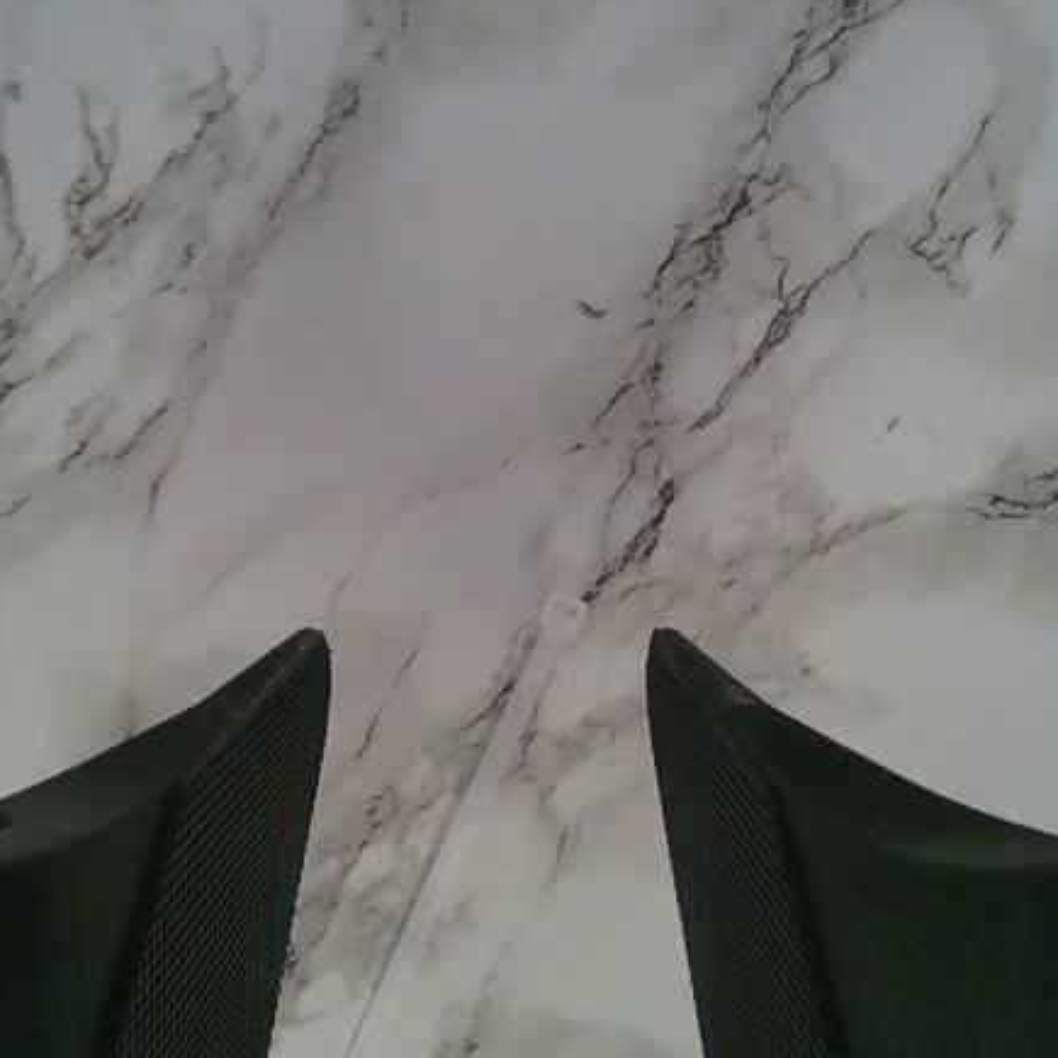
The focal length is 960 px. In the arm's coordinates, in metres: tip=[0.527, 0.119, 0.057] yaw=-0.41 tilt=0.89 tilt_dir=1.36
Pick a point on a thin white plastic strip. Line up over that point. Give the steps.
Thin white plastic strip: at (560, 616)
Going straight down, the gripper lands at: (524, 626)
Error right in the picture ≈ 0.007 m
Error up in the picture ≈ 0.002 m
Picture right, in the arm's axes = (cos(yaw), sin(yaw)) = (cos(-0.41), sin(-0.41)) = (0.917, -0.399)
Picture up, in the arm's axes = (-sin(yaw), cos(yaw)) = (0.399, 0.917)
Move = error right · picture right + error up · picture up = 0.007 · (0.917, -0.399) + 0.002 · (0.399, 0.917) = (0.007, -0.001) m
Target = tip + move = (0.527, 0.119) + (0.007, -0.001) = (0.534, 0.118) m
Length of the move = √(0.007² + (-0.001)²) = 0.007 m
Lined up to begin with (within 0.02 m)? 0.007 < 0.02, so yes
